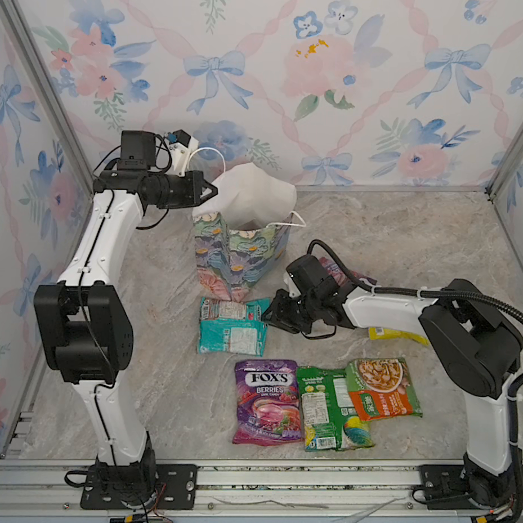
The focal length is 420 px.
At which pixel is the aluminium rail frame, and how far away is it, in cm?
(237, 505), 74.1 cm
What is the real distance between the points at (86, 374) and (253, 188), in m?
0.50
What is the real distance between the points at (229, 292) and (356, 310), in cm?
36.2
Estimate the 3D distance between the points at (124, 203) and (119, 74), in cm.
52.7
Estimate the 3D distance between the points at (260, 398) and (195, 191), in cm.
42.3
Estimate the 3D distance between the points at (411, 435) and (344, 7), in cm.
88.1
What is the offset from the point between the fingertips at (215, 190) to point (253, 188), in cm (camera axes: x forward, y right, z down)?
3.2, 7.7, -0.8
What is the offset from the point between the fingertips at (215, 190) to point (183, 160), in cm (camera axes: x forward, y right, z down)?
-8.2, -5.1, -5.0
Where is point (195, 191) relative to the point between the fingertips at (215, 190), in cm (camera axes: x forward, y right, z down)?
-10.8, -2.5, 1.2
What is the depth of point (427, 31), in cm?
92.2
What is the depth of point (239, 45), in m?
0.95
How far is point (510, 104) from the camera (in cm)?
105.2
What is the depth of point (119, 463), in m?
0.63
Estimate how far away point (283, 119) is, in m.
1.10
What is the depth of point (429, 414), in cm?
83.8
